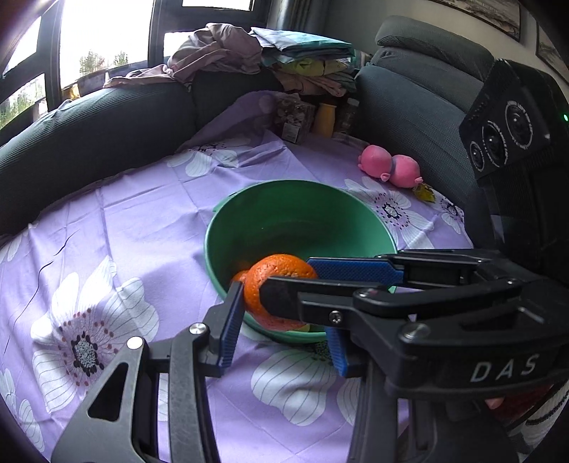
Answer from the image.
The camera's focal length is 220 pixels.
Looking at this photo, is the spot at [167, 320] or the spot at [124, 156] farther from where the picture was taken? the spot at [124, 156]
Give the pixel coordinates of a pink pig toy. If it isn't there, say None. [389, 166]
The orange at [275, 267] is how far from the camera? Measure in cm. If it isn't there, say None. ~10.8 cm
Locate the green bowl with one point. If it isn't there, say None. [285, 210]
